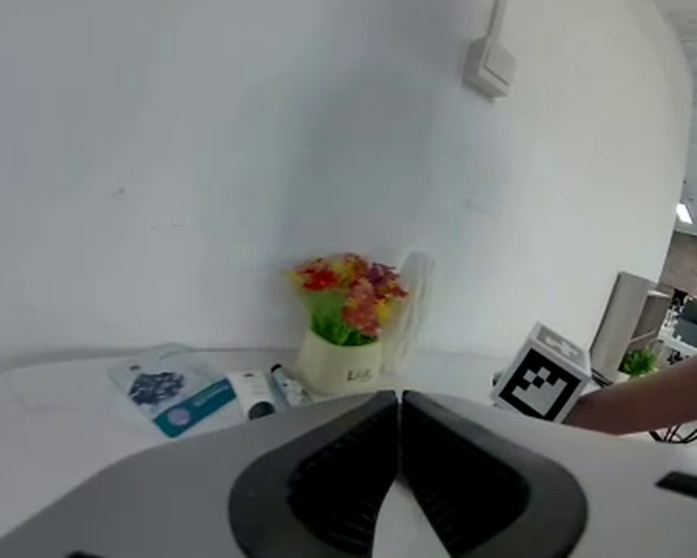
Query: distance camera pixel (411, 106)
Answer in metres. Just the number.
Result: 0.413
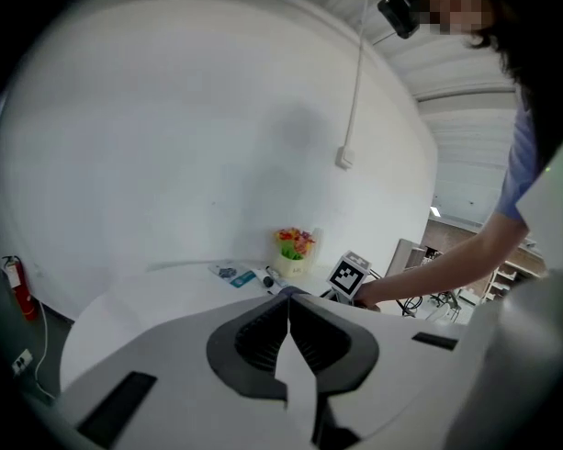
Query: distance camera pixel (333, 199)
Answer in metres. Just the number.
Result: 0.665
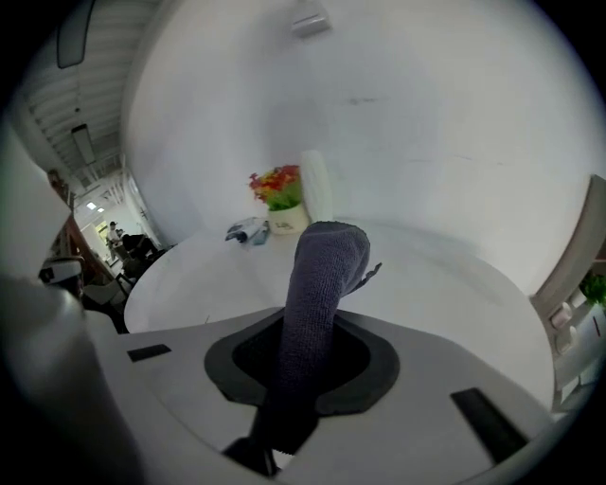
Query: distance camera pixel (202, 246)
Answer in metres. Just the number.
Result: 0.502
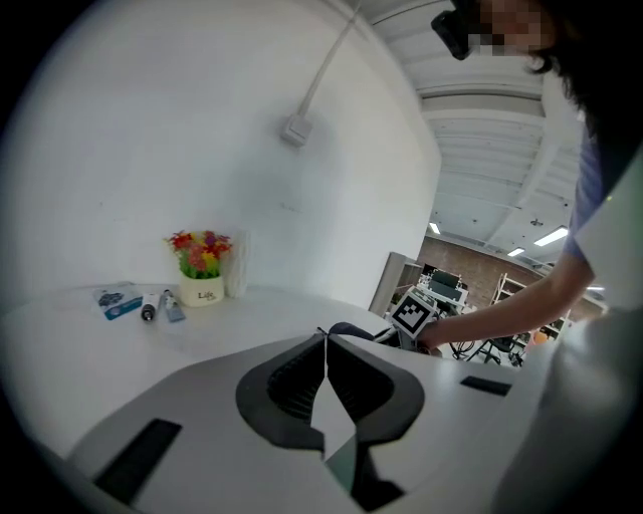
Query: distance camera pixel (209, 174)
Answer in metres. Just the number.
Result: 0.332
